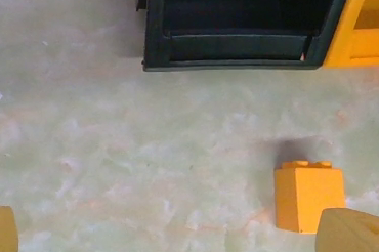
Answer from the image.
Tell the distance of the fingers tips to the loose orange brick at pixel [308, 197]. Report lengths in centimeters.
17.8
